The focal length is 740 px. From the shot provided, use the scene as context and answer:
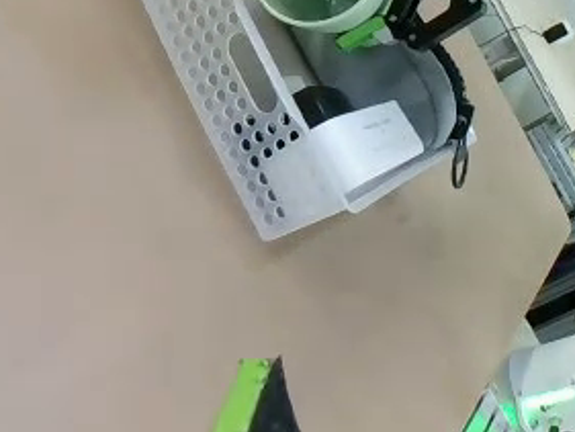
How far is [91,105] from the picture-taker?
415 mm

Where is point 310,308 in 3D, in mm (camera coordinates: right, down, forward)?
(14, 61, 494)

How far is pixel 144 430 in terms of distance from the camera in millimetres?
350

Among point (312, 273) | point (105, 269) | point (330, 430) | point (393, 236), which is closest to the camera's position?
point (105, 269)

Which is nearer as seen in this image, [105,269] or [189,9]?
[105,269]

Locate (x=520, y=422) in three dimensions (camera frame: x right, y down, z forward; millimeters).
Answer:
(301, 282, 935)

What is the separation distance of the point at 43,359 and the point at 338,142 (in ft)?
0.77

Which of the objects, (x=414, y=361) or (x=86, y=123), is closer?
(x=86, y=123)

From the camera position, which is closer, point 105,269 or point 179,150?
point 105,269

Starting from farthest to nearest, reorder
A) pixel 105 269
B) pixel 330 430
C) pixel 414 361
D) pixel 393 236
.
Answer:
pixel 393 236 > pixel 414 361 > pixel 330 430 > pixel 105 269

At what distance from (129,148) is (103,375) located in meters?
0.14

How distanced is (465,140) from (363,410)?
0.838 feet

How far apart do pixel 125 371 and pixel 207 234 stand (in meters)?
0.12

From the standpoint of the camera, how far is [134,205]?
0.41m

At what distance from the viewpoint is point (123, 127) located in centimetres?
42.9

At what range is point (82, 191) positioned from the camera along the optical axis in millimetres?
385

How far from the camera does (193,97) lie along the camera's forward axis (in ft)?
1.59

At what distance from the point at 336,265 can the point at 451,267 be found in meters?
0.19

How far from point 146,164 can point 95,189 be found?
0.155ft

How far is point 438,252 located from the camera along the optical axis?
68.1cm

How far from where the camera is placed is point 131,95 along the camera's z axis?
0.45 m

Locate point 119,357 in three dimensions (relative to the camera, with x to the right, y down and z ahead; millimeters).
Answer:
(-84, 70, 360)

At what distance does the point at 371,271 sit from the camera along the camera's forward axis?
574mm
